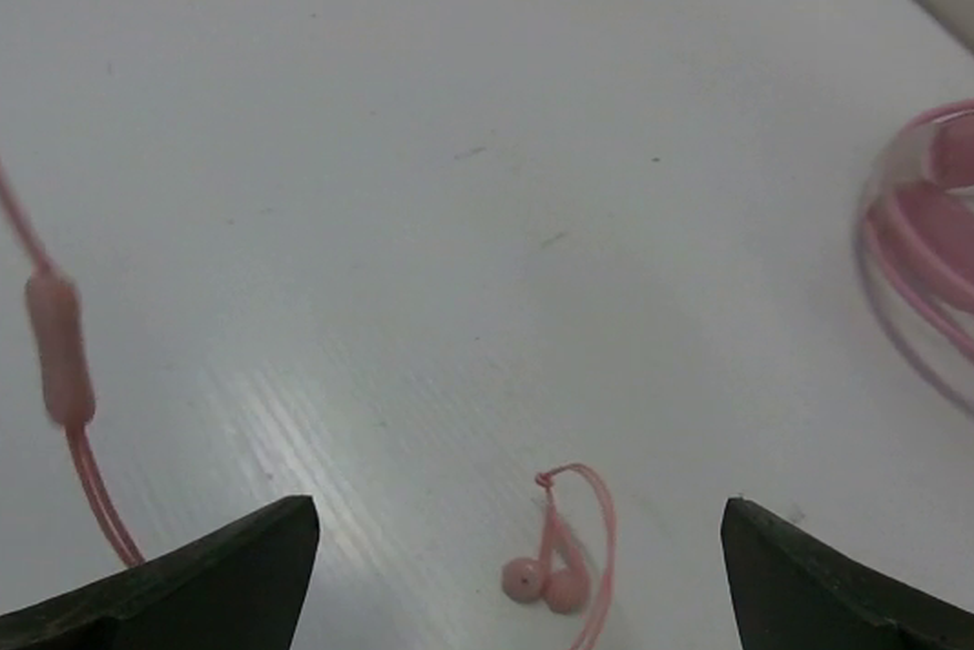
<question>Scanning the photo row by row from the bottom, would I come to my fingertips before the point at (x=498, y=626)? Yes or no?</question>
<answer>No.</answer>
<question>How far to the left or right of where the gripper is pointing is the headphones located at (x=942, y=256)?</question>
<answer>Right 18.4 cm.</answer>
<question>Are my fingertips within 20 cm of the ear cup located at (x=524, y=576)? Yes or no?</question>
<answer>Yes.</answer>
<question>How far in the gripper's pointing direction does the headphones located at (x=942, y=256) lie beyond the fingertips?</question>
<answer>18.3 cm.</answer>
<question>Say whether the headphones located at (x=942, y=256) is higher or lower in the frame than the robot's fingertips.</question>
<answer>Higher.</answer>
